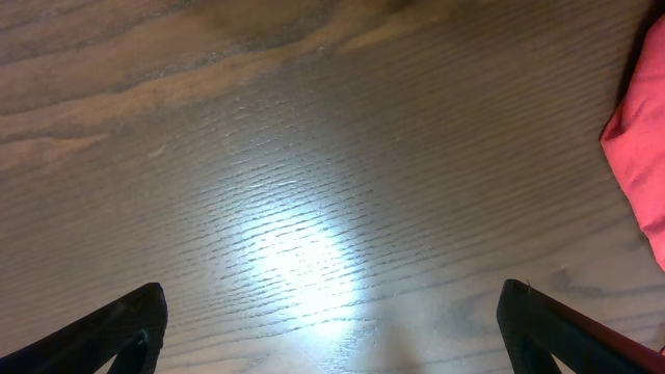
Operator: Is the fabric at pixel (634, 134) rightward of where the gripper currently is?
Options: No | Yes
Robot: Yes
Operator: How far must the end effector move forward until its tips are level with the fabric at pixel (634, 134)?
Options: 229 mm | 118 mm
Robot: 118 mm
